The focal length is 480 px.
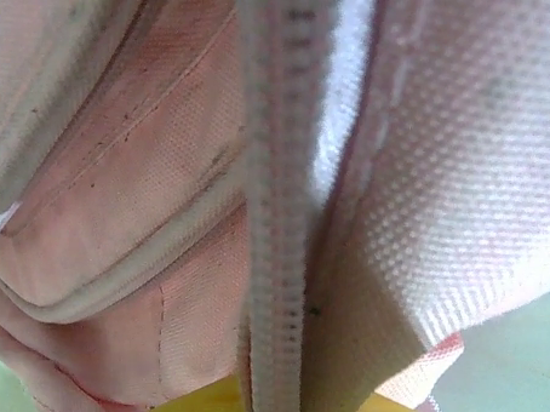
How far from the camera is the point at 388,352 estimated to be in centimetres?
6.0

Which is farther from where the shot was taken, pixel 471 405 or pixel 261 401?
pixel 471 405

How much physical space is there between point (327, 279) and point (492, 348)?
0.361 ft

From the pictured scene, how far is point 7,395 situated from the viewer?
1.876ft

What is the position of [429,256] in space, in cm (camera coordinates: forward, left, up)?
(5.6, -1.8, -0.6)

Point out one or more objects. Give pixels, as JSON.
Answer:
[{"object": "backpack", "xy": [112, 216]}]

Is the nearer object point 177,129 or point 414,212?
point 414,212

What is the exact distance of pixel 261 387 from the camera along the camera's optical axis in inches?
2.34

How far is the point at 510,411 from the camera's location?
0.491 feet

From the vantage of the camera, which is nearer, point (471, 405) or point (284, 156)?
point (284, 156)

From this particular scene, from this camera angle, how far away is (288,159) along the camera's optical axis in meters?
0.049

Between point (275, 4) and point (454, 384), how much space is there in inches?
6.07

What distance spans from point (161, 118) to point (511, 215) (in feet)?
0.263

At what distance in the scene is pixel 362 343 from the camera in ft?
0.197

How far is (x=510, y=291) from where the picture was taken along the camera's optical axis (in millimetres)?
61

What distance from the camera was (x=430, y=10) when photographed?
0.048 metres

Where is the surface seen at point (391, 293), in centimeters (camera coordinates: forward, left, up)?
(5.8, -1.4, -1.1)
